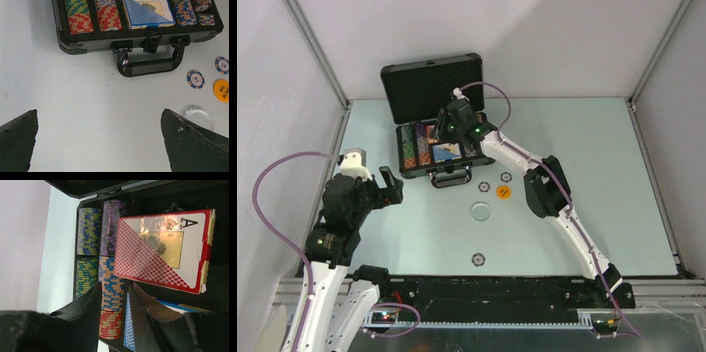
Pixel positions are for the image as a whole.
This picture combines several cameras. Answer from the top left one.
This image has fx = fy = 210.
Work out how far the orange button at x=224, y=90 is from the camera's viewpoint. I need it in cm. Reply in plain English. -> The depth of the orange button at x=224, y=90 is 46.8 centimeters.
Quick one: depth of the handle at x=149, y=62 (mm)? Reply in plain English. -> In this image, the depth of the handle at x=149, y=62 is roughly 410 millimeters.
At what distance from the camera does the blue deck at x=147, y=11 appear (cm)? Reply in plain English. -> The blue deck at x=147, y=11 appears at a camera distance of 39.0 centimeters.
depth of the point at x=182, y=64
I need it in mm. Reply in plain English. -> The point at x=182, y=64 is at a depth of 457 millimeters.
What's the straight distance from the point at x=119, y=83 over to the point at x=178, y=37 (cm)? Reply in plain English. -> The point at x=178, y=37 lies at a distance from the point at x=119, y=83 of about 14.3 centimeters.
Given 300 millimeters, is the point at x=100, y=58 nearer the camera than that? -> no
